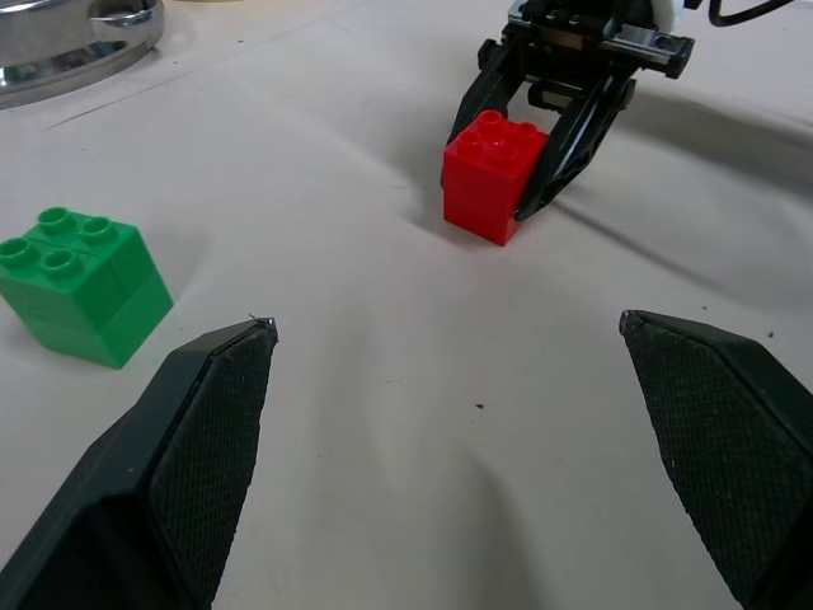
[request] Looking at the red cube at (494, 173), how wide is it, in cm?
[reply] 3.4 centimeters
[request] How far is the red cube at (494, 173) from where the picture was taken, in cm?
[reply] 19.0 centimeters
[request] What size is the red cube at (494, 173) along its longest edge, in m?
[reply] 0.048 meters
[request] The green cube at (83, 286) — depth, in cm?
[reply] 14.8 centimeters
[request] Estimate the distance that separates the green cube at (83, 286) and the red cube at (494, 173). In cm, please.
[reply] 14.3 centimeters
